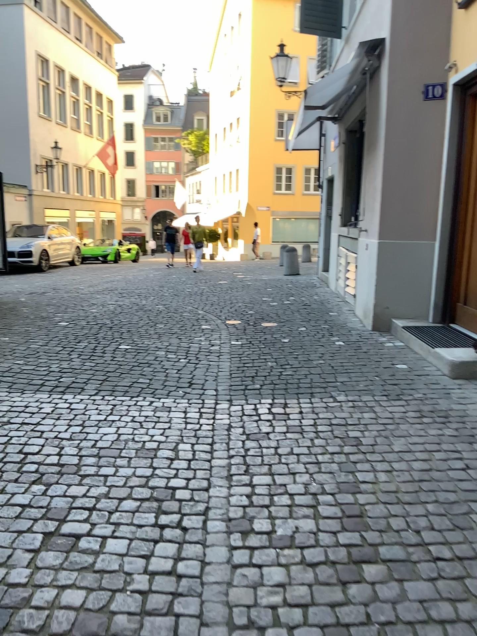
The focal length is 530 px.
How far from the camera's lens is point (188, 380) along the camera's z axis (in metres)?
4.18

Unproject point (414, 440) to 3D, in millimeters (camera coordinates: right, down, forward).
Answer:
(1007, 731, 2998)

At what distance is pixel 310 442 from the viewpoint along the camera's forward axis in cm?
302

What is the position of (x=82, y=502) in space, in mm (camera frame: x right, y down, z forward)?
(-687, 842, 2332)

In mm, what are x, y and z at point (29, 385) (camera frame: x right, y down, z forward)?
(-1531, 546, 3895)

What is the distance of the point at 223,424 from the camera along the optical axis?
3309 mm

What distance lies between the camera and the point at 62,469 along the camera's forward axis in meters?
2.62

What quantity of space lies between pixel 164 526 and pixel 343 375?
2.39 metres

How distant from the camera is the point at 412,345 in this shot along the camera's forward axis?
496 cm

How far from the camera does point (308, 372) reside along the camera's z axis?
434cm

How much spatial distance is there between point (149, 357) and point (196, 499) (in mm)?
2440

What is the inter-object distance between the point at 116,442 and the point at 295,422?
110cm

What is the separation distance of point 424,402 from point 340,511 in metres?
1.55

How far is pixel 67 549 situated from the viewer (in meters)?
2.00

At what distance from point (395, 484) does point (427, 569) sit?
611mm

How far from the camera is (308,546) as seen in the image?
2.05m

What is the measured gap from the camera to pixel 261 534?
2.15 m

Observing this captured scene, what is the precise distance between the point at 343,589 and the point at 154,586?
65cm
